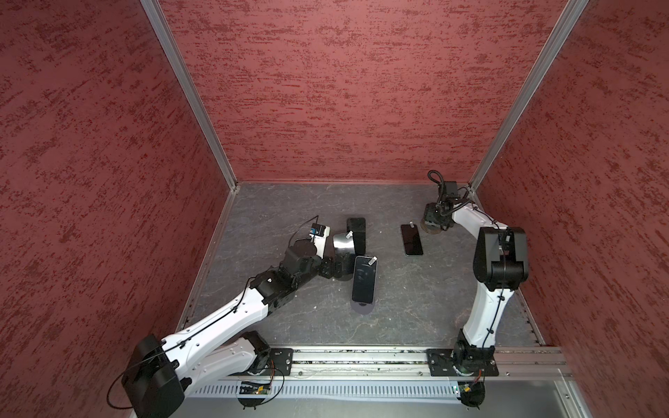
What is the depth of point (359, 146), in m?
1.09
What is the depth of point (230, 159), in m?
1.16
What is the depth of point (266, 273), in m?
0.58
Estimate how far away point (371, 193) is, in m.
1.20
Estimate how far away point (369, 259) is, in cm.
80.9
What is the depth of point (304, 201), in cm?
116.5
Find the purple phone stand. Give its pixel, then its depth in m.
(363, 308), 0.860 m
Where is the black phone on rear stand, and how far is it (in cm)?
(358, 225), 93.8 cm
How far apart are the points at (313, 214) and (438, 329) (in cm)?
64.7
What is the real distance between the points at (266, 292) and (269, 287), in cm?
1.2
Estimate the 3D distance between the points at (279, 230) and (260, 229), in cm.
8.4
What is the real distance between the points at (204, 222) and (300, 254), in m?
0.66
